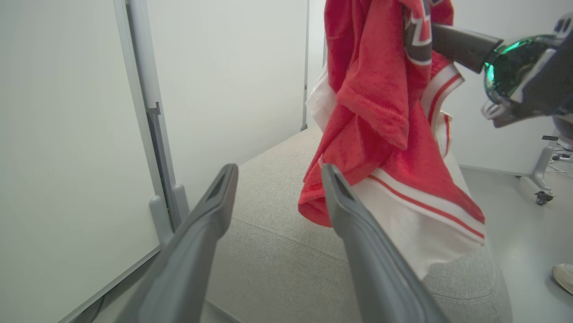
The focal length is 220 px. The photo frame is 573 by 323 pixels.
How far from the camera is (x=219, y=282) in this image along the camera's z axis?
16.35 inches

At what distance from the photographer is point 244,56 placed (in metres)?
0.871

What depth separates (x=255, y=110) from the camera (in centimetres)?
100.6

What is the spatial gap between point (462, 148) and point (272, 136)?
40.06 inches

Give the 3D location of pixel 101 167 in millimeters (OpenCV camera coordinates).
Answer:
(-427, 28, 489)

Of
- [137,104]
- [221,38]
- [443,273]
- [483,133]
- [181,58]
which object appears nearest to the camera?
[443,273]

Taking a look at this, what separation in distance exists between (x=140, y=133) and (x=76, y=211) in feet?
0.726

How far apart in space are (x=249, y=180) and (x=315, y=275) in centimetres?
23.8

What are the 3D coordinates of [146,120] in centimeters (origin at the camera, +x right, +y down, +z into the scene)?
(-37.2, -9.2, 57.0)

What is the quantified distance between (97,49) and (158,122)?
21.0 cm

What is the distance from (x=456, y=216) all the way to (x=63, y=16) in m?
0.670

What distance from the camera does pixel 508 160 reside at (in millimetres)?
1085

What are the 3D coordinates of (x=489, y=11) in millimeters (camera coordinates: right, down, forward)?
(876, -620, 883)

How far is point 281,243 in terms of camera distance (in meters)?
0.339

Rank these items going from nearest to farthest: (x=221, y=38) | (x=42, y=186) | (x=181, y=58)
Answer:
(x=42, y=186), (x=181, y=58), (x=221, y=38)

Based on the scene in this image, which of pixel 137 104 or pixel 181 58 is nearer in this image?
pixel 137 104

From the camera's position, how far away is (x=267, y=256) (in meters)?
0.343

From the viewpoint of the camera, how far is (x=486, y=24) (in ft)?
2.947

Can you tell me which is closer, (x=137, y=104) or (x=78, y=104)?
(x=78, y=104)

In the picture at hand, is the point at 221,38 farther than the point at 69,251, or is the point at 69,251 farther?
the point at 221,38

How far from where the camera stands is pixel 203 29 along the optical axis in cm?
67.6

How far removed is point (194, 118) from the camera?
71.0cm

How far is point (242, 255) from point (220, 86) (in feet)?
2.018
